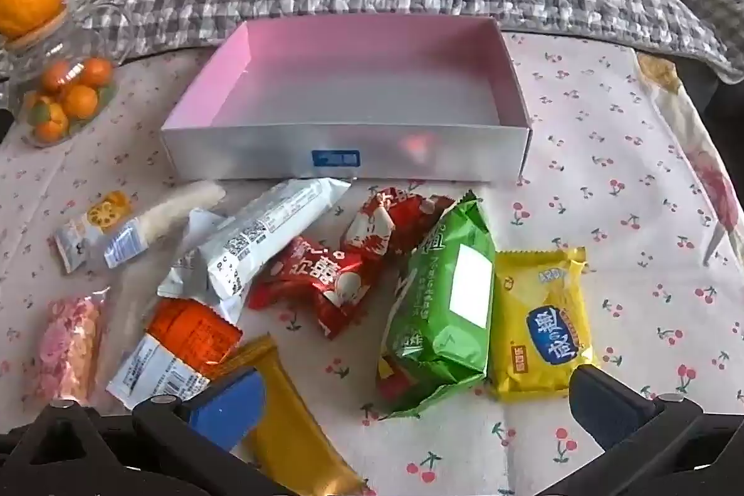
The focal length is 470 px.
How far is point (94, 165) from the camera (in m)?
0.351
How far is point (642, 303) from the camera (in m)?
0.263
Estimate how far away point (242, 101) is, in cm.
38.2
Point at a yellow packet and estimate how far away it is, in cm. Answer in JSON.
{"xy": [541, 337], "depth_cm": 22.9}
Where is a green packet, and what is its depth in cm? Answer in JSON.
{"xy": [436, 340], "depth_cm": 19.4}
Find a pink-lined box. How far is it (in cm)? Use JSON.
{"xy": [415, 96], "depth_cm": 38.3}
